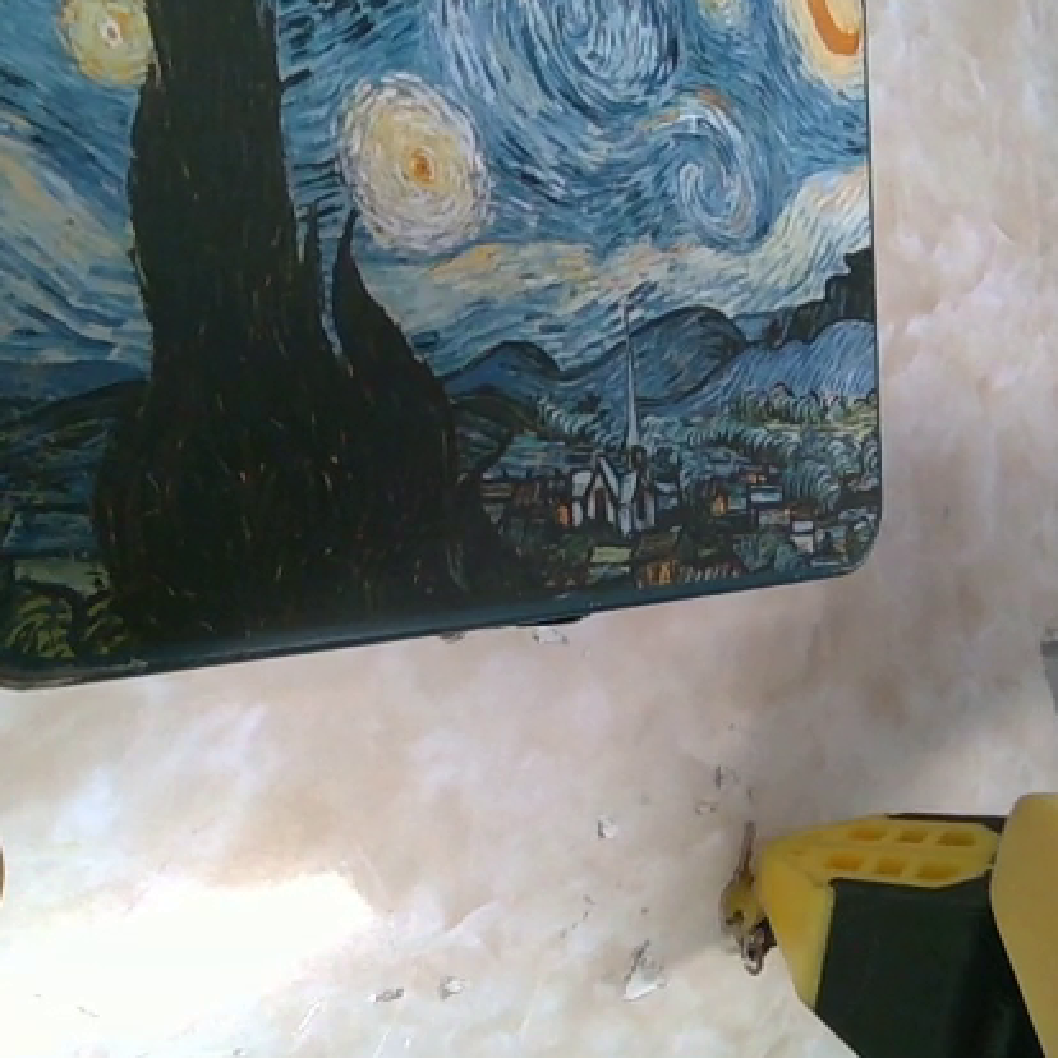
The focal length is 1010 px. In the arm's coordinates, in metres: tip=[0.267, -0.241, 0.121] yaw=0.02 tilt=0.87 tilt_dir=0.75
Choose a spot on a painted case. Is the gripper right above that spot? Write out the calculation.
Painted case: pixel (456, 233)
Where the gripper would land: (88, 700)
Offset right in the picture ≈ 0.019 m
Offset up in the picture ≈ 0.069 m
Picture right, in the arm's axes = (cos(yaw), sin(yaw)) = (cos(0.02), sin(0.02)) = (1.000, 0.020)
Picture up, in the arm's axes = (-sin(yaw), cos(yaw)) = (-0.020, 1.000)
Move = offset right × picture right + offset up × picture up = 0.019 × (1.000, 0.020) + 0.069 × (-0.020, 1.000) = (0.018, 0.069) m
New position = tip + move = (0.267, -0.241) + (0.018, 0.069) = (0.285, -0.172) m
Length of the move = √(0.018² + 0.069²) = 0.071 m
Lined up (within 0.02 m)? 0.071 ≥ 0.02, so no
